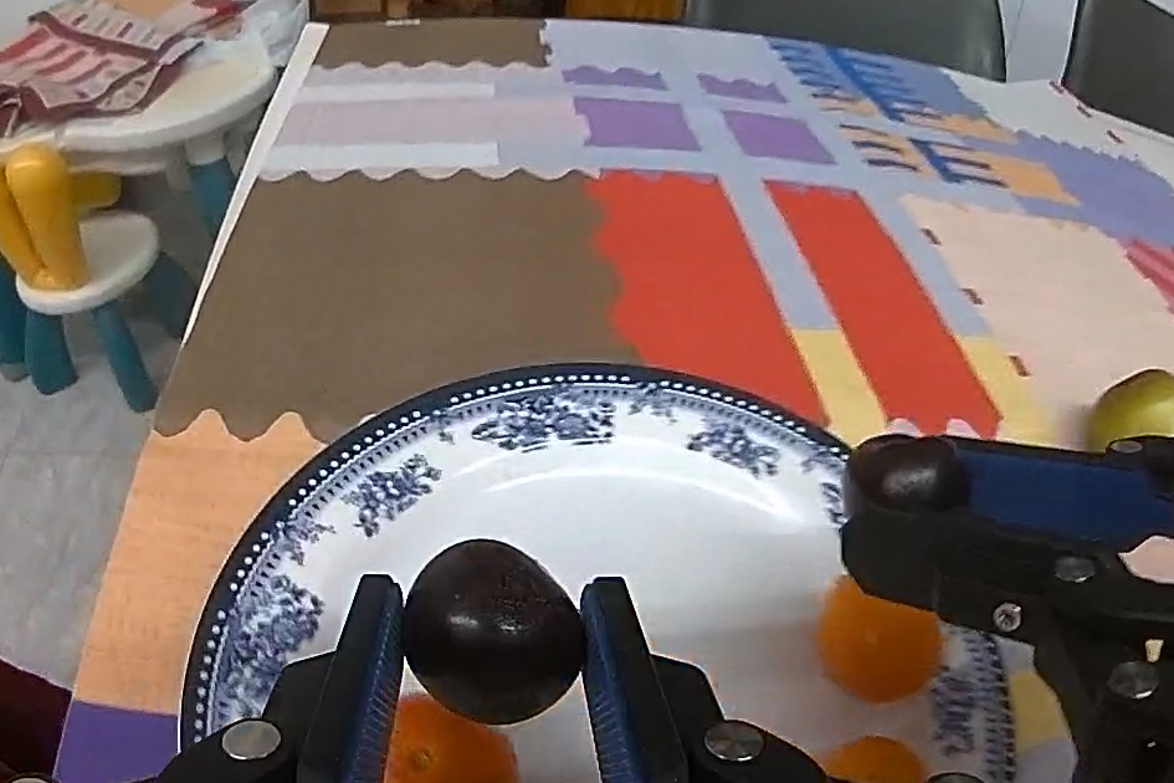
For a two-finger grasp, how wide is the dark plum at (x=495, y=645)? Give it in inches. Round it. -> The dark plum at (x=495, y=645): about 1 in.
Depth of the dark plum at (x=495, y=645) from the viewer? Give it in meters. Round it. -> 0.11 m or so.
